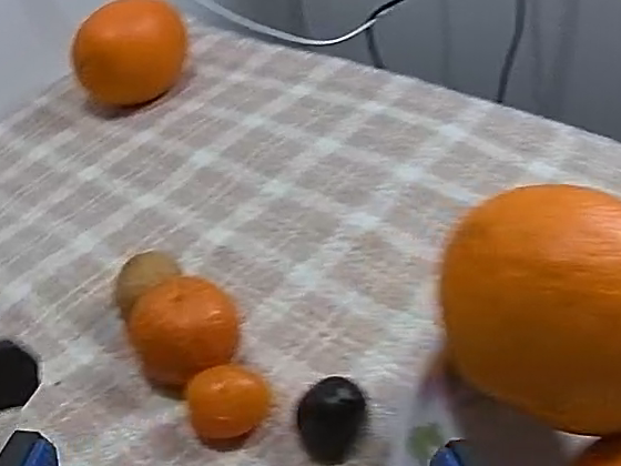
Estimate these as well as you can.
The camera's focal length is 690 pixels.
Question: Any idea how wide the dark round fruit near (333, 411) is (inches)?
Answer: 0.9 in

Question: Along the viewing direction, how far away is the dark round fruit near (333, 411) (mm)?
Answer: 206 mm

